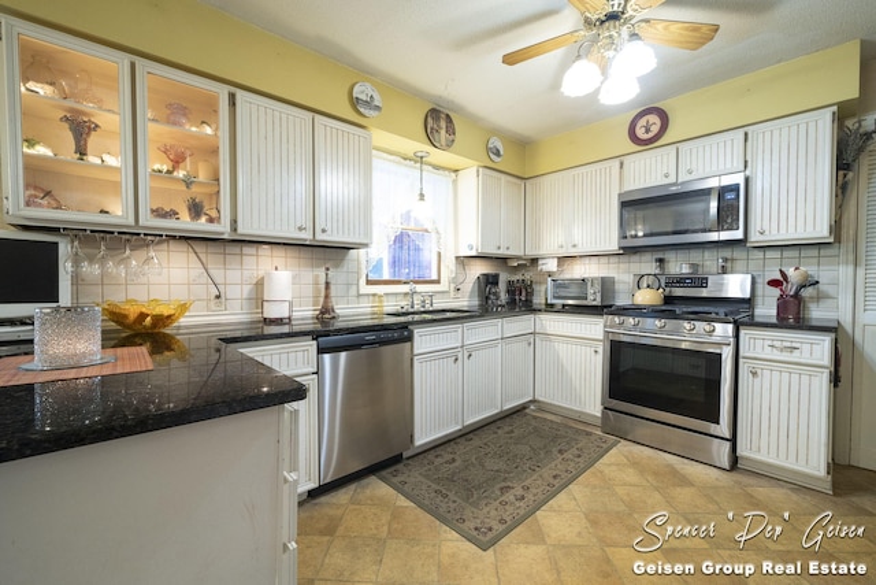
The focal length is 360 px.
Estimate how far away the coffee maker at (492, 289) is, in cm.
363.1
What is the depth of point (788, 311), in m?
2.32
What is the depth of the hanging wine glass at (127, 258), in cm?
189.8
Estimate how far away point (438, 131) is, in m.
2.89
